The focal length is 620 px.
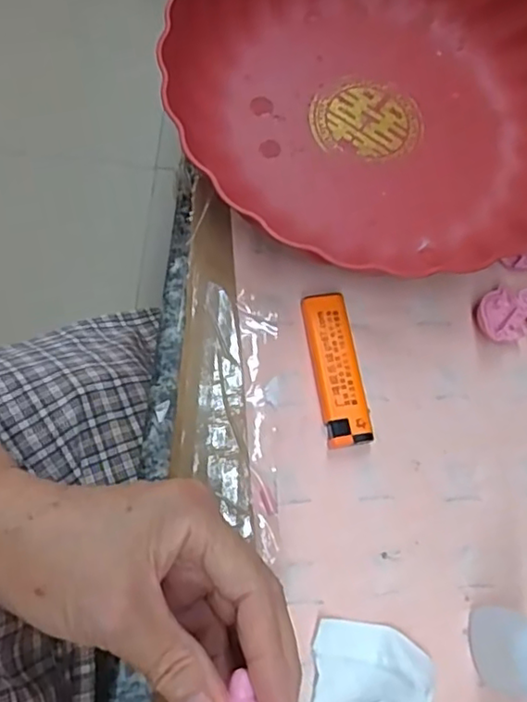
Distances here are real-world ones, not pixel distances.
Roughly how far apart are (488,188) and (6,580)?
0.327m

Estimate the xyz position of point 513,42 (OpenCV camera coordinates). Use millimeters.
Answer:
(163, -202, 399)

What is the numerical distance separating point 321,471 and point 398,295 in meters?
0.109

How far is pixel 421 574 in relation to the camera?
31.1 cm

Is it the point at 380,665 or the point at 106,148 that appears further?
the point at 106,148

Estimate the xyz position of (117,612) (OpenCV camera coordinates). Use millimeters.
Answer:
(-50, 89, 216)

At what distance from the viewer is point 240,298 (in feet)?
1.128

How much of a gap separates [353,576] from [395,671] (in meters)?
0.043

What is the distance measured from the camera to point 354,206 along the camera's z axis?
0.363 m

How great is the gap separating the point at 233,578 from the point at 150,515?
3.8cm

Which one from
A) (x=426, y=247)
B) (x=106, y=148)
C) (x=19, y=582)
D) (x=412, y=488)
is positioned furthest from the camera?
(x=106, y=148)

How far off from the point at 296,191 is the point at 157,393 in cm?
14.3

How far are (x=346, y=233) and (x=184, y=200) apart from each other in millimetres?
98

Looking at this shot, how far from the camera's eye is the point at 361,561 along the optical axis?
1.014 ft

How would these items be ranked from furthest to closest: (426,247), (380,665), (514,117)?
1. (514,117)
2. (426,247)
3. (380,665)

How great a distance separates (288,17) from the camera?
40.4 cm

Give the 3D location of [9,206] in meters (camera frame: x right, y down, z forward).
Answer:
(-0.539, -0.306, 1.299)

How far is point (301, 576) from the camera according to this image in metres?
0.304

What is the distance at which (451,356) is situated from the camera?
34.8 cm

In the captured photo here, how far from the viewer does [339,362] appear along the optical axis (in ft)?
1.067

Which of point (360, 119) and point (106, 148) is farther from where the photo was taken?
point (106, 148)

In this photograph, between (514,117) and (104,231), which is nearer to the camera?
(514,117)

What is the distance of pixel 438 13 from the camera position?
1.355 feet
